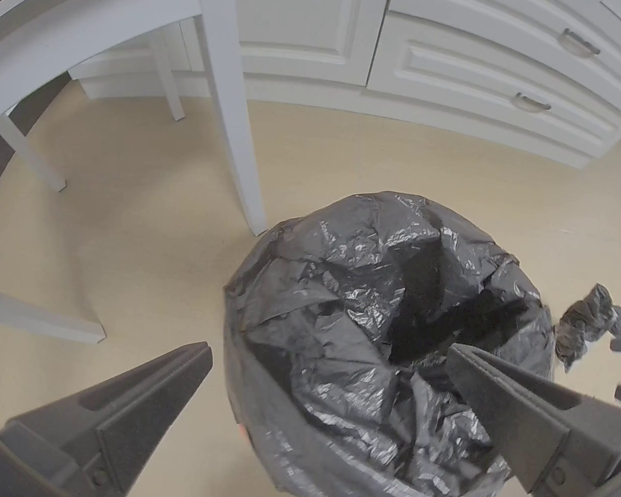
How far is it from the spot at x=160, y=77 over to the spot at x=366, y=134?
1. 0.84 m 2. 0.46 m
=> 2
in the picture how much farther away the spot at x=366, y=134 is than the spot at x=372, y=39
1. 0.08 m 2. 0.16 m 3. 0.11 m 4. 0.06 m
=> 2
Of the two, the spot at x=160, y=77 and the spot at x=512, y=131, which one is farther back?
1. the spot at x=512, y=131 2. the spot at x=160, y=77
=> 1
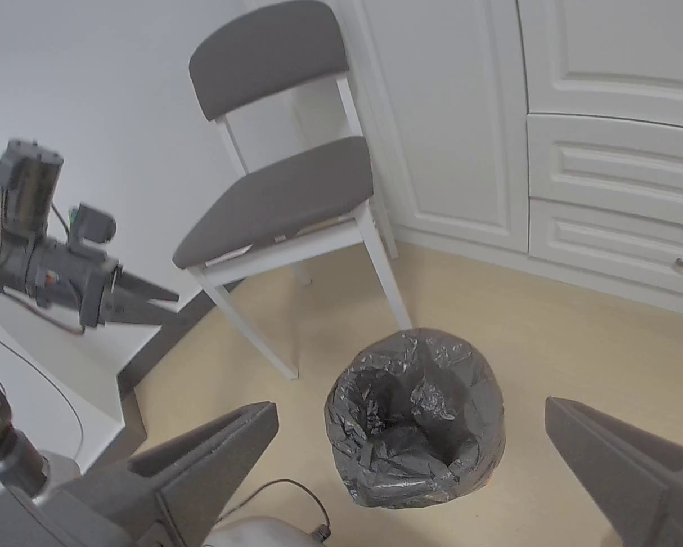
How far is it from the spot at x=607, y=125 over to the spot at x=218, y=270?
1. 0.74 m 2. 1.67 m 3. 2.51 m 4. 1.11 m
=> 1
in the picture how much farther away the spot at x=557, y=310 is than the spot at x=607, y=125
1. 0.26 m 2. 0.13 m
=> 1
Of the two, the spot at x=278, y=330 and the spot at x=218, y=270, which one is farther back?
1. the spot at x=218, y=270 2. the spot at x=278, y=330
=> 2
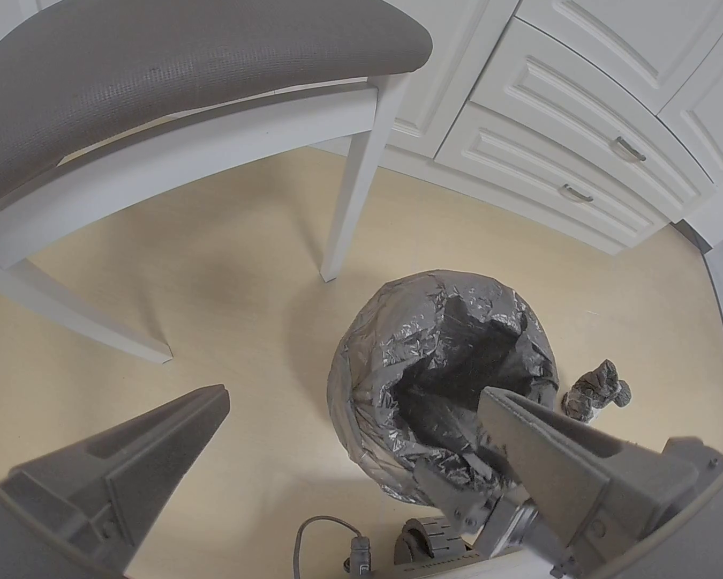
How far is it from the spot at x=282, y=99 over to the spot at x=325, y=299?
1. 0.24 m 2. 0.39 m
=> 2
